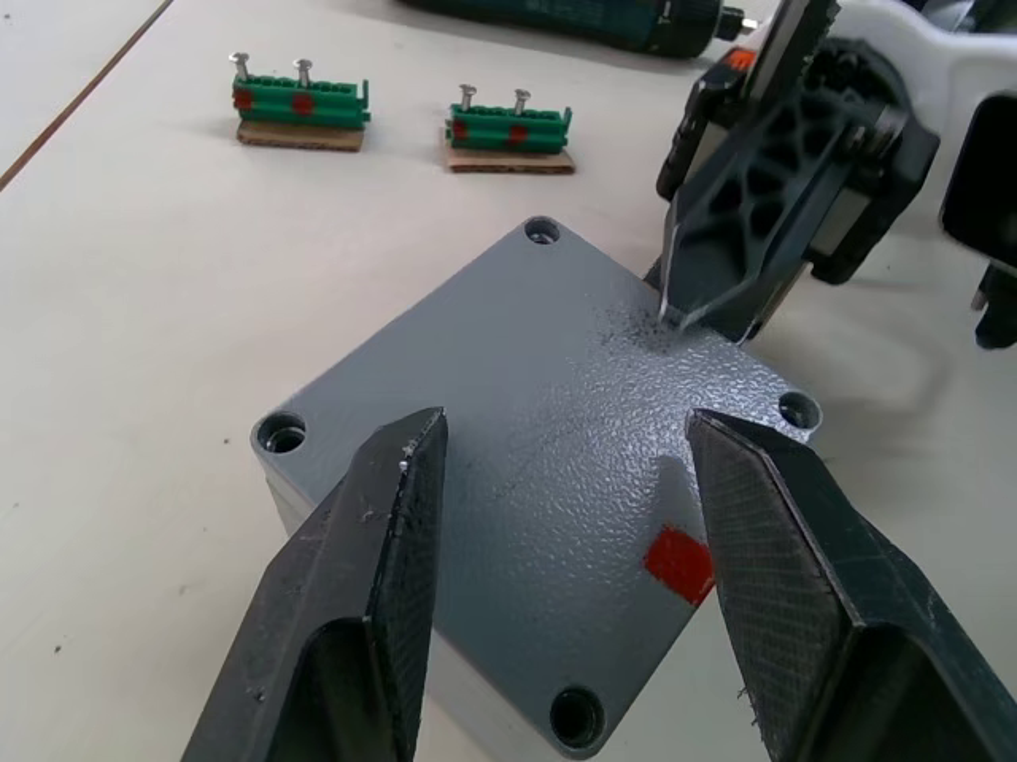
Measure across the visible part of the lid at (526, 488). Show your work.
True size: about 7.0 cm
Edges: (342, 360), (698, 607)
Size in pixels = sqrt((698 - 342)^2 + (607 - 360)^2) = 433 px
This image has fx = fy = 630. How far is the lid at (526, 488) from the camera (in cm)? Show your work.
Distance from the camera = focal length * true size / size in pixels = 630 * 7.0 / 433 = 10.2 cm
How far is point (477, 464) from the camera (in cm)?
10.2
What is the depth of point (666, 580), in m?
0.09
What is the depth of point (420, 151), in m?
0.24
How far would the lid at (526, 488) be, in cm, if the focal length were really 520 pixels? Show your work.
Distance from the camera = focal length * true size / size in pixels = 520 * 7.0 / 433 = 8.4 cm
